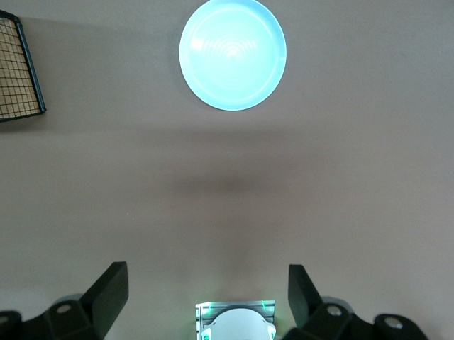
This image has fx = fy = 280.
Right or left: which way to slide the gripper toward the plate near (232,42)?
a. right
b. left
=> a. right
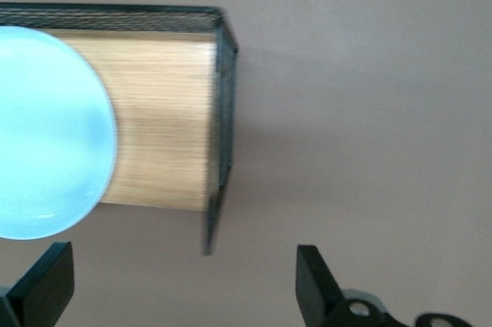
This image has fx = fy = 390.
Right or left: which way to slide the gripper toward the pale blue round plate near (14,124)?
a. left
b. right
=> a. left
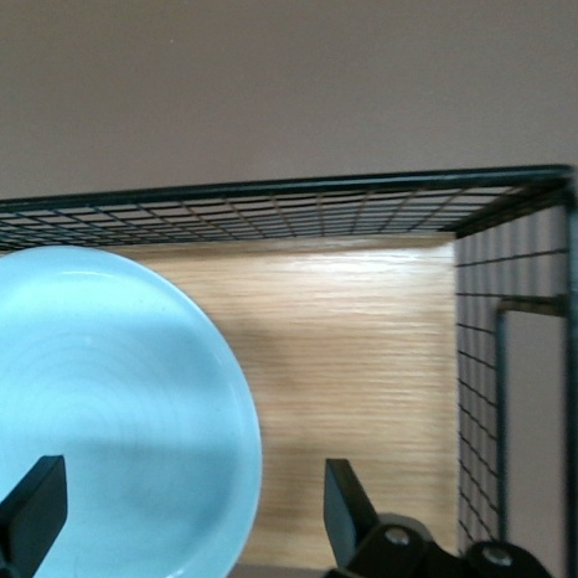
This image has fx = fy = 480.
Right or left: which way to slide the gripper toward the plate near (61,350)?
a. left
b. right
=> a. left
